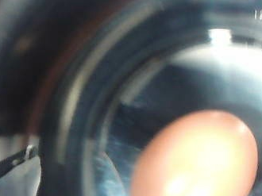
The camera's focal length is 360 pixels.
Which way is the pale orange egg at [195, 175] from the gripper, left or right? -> It's right for the pale orange egg at [195, 175].
